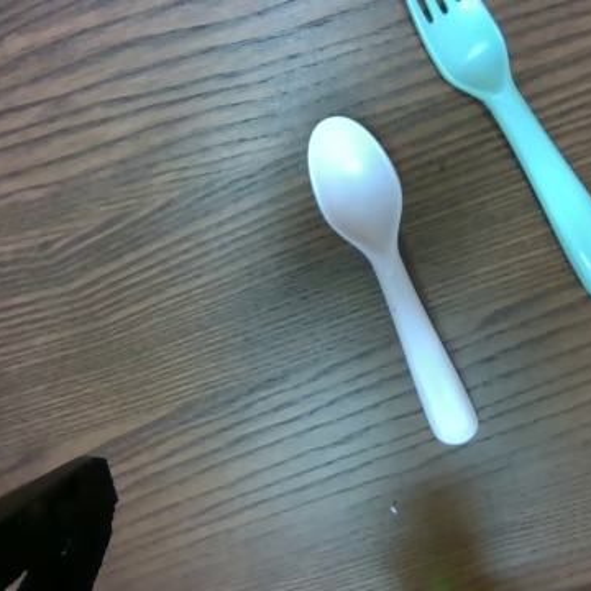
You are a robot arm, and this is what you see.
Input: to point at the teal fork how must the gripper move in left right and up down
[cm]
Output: 3.5 centimeters to the right, then 7.7 centimeters up.
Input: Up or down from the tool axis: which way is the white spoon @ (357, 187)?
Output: Up.
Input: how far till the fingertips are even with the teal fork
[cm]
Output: 14.0 centimeters.
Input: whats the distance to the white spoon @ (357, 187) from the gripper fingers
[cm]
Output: 13.1 centimeters.
